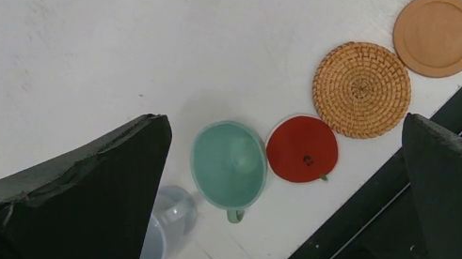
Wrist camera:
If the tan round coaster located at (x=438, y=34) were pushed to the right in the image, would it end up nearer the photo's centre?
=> no
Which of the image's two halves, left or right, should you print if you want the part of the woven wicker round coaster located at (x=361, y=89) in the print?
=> right
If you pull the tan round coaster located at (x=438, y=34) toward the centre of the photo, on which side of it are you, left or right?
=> left
